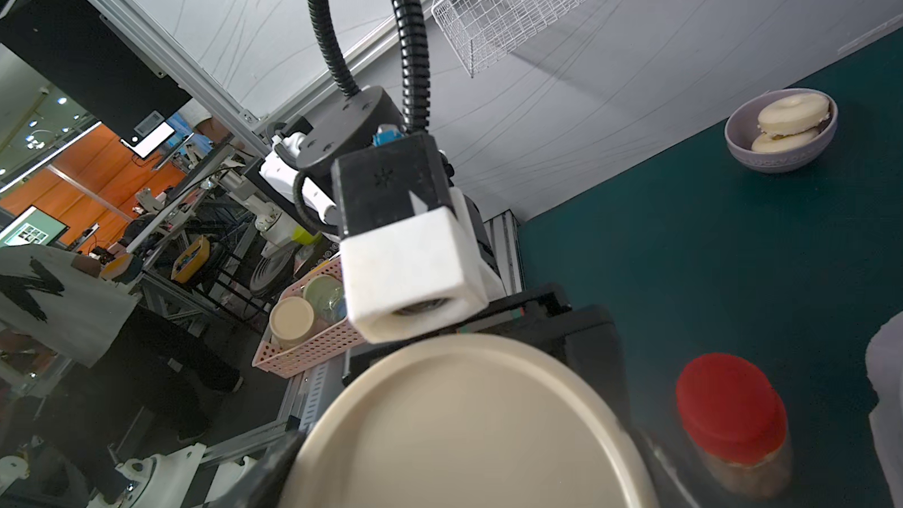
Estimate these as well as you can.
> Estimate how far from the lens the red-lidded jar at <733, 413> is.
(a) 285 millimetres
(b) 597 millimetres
a
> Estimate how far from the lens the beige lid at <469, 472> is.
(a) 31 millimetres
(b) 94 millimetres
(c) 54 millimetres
b
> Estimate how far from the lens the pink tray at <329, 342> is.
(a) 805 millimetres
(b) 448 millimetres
a
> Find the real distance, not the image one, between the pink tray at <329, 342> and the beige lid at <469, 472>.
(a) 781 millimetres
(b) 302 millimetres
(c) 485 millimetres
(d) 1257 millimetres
a
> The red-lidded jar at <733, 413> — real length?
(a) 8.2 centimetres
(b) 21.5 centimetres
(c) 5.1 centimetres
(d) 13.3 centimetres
d
